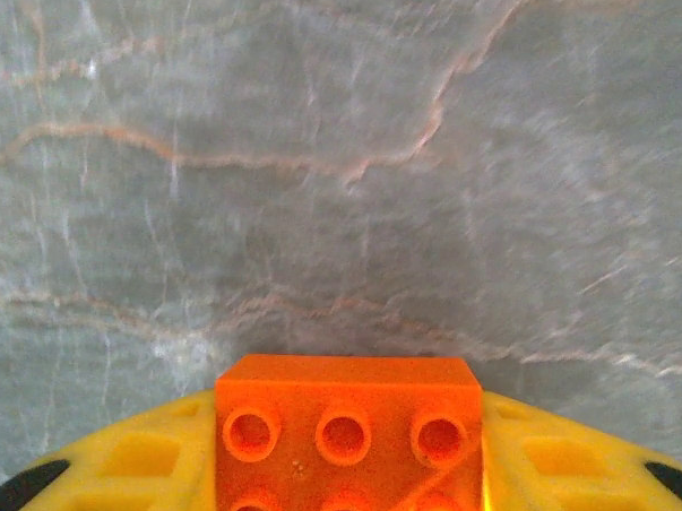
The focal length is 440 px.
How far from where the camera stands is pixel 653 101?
9.2cm

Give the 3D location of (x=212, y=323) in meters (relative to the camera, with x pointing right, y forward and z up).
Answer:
(-0.030, 0.105, -0.016)

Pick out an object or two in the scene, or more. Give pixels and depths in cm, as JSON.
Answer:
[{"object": "orange brick", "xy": [350, 421], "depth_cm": 8.1}]

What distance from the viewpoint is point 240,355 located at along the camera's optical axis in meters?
0.104

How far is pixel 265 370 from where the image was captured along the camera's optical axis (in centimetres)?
9.0

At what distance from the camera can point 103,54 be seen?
10.5cm

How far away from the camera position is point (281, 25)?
0.328 ft

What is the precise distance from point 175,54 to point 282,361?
0.075 metres

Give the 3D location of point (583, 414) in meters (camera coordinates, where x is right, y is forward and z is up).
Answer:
(0.053, 0.096, -0.035)

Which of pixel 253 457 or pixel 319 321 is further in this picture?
pixel 319 321

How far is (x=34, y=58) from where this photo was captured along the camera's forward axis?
10.7 centimetres

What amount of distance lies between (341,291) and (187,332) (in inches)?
1.50

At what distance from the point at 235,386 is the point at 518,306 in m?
0.062

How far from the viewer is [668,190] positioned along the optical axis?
3.62 inches

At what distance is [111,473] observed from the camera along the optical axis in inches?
2.55

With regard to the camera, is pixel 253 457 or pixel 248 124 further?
pixel 248 124

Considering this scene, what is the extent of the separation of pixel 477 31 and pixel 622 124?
3.7 centimetres
